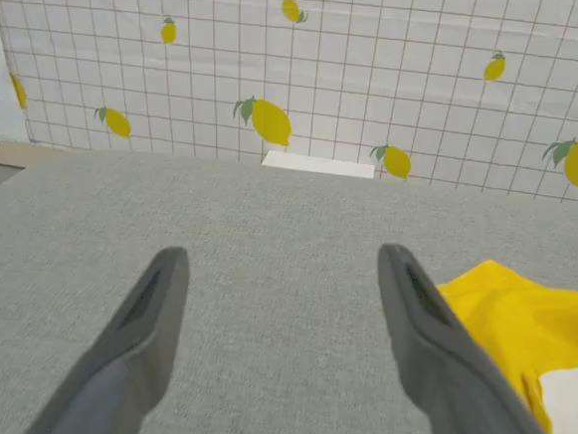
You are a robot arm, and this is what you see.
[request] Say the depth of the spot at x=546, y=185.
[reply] I'd estimate 36.1 in.
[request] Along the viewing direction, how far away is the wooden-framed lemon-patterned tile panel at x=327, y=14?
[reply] The wooden-framed lemon-patterned tile panel at x=327, y=14 sits about 32.8 in away.
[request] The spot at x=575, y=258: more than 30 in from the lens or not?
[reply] No.
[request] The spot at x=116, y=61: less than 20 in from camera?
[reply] No.
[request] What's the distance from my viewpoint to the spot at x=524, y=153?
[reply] Maybe 35.3 in.
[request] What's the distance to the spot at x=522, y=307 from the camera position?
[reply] I'd estimate 10.8 in.
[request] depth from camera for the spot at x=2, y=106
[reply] 40.9 in.
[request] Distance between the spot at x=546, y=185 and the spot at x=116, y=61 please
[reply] Estimated: 33.5 in.
